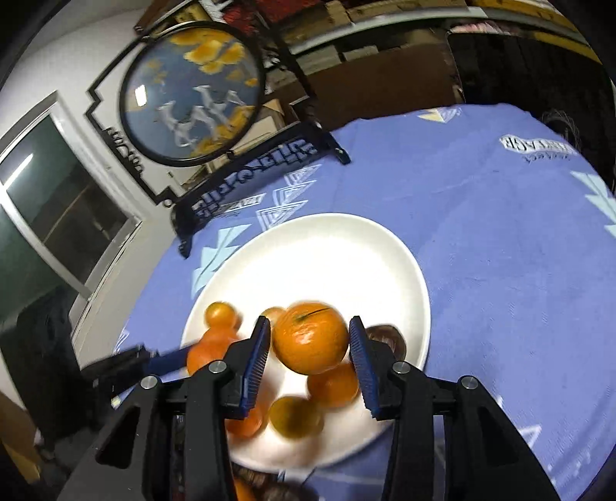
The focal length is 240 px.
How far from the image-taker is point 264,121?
106.6 cm

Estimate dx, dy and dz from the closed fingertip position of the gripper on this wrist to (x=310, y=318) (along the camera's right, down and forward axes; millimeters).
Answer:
(-1, -9, -14)

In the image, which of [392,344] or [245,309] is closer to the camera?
[392,344]

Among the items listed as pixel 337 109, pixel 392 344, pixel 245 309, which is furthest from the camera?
pixel 337 109

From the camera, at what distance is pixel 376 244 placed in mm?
213

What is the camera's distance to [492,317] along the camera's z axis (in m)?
0.144

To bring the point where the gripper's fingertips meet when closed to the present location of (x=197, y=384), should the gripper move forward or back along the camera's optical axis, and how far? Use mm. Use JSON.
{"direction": "back", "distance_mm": 64}

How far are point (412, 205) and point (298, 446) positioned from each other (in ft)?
0.904

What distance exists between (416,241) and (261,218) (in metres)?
0.267

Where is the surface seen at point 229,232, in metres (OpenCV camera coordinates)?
(-0.151, -0.056, 0.426)

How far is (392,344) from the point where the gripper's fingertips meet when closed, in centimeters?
6.1

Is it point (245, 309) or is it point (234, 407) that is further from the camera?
point (245, 309)

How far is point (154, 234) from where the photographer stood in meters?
1.191

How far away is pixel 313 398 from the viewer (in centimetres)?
14.6

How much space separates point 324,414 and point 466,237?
0.677 feet

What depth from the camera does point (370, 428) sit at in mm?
116

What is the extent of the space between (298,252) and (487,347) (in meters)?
0.218

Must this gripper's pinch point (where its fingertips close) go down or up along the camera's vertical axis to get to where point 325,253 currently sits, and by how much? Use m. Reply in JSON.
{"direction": "up", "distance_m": 0.047}

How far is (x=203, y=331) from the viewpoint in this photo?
0.835 feet

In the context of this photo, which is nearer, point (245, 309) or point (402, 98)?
point (245, 309)

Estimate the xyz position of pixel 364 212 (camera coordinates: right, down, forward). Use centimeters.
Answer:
(7.0, -6.4, 29.5)

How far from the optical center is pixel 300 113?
15.50 inches

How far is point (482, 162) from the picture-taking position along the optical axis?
242 mm

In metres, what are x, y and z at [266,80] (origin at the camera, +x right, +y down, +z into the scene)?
(-0.078, -0.333, 0.335)

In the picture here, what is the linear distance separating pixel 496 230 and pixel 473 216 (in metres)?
0.032

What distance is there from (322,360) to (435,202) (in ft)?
0.754

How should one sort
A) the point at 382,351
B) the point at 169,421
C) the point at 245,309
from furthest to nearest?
1. the point at 245,309
2. the point at 382,351
3. the point at 169,421
